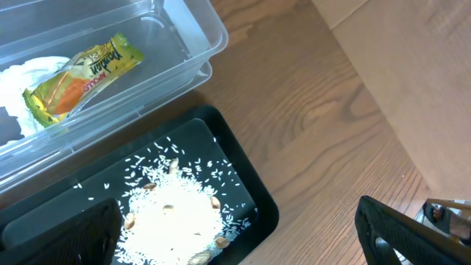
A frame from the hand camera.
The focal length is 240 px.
Input: I want to know how far the wrapper located at (82, 73) is from the napkin located at (22, 82).
Output: approx. 2.1 inches
Input: How long would the wrapper be if I held it up to a ruler?
Output: approx. 5.2 inches
Input: Quick one: is the wrapper under 1.2 inches wide? Yes or no?
Output: no
